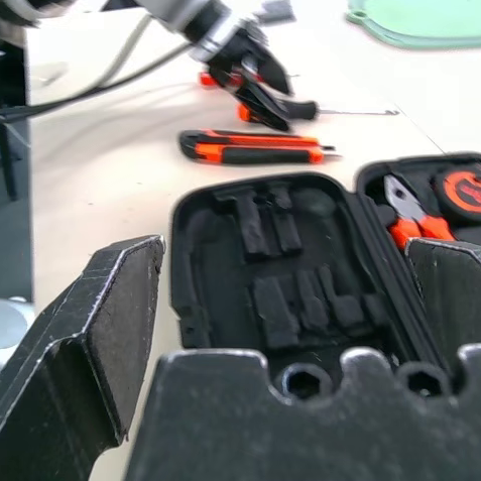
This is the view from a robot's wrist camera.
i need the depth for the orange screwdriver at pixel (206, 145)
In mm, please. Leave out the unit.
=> 374
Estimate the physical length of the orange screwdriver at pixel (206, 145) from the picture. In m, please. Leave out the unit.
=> 0.148
